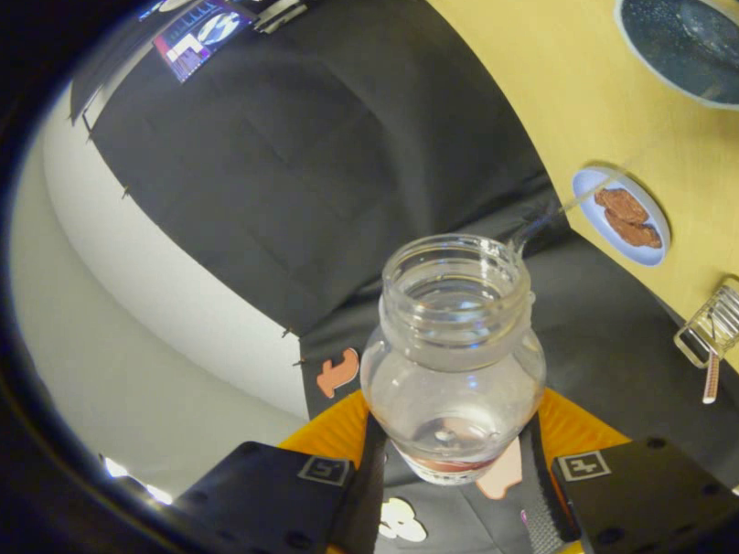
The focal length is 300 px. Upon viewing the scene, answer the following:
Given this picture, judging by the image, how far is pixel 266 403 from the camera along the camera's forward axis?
230.8 cm

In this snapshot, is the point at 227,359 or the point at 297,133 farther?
the point at 227,359

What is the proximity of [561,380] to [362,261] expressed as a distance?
875mm

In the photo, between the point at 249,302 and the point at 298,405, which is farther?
the point at 298,405

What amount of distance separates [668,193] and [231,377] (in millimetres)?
2619

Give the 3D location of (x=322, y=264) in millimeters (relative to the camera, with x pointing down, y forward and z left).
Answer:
(-57, 1239, 198)

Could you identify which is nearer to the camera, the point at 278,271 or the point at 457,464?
the point at 457,464

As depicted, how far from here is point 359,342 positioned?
119.8 centimetres

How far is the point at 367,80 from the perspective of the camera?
704mm

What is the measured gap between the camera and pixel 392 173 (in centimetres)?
93.1

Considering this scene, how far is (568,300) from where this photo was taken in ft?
1.943

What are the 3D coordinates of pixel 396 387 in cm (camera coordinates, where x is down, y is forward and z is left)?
(4.1, 9.1, -0.7)

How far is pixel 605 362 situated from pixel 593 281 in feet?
0.762

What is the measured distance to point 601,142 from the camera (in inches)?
10.20

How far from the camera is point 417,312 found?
2.91 inches

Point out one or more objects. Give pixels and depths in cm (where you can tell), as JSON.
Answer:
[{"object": "dark round pan", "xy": [694, 44]}, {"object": "wire rack", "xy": [720, 323]}, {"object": "blue plate", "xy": [591, 183], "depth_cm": 34.2}]

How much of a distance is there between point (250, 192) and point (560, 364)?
3.750 ft

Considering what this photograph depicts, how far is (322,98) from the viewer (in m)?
0.754
